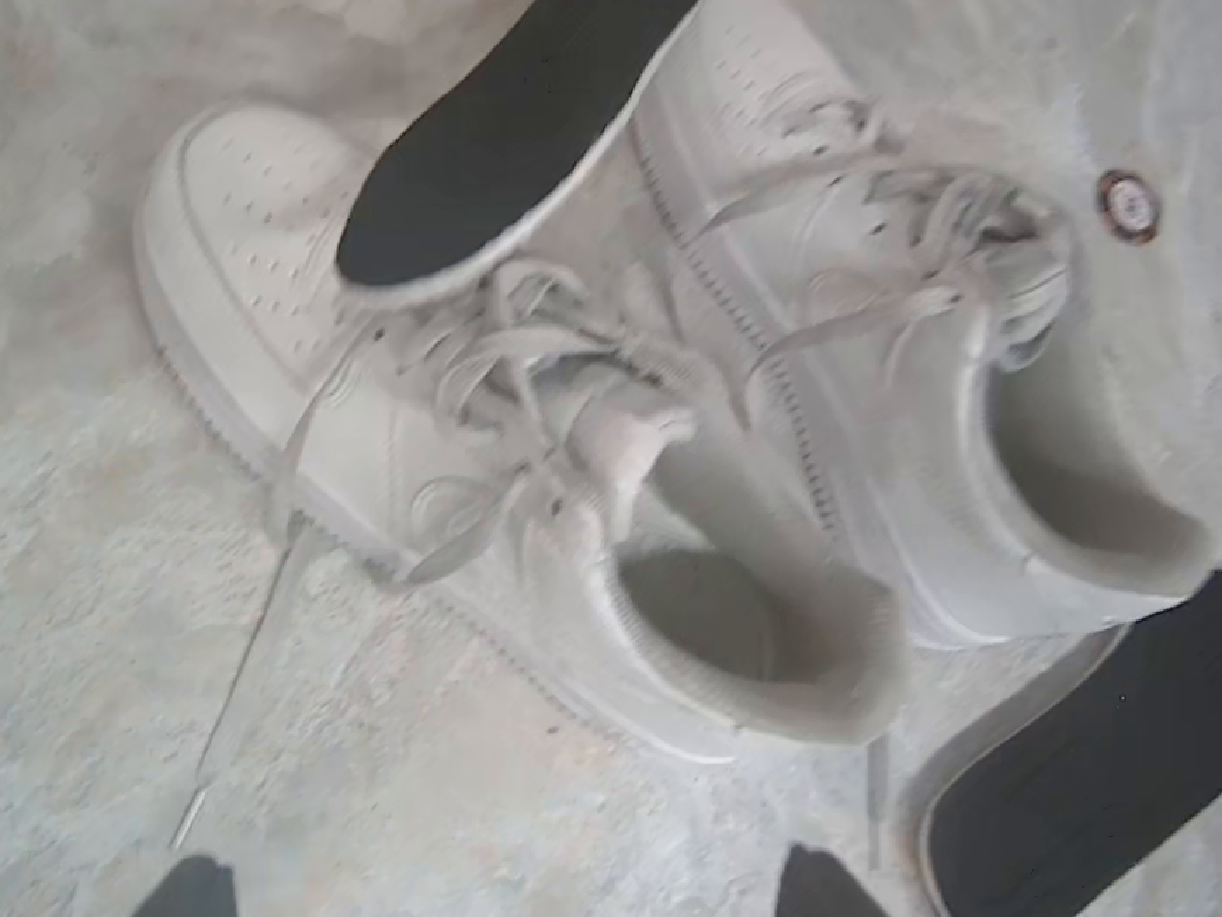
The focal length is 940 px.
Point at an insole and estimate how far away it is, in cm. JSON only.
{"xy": [1072, 802], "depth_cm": 38.5}
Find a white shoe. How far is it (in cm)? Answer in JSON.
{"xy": [884, 275], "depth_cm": 32.9}
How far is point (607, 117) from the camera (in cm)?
30.2
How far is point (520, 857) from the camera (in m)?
0.32
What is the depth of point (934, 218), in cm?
31.4
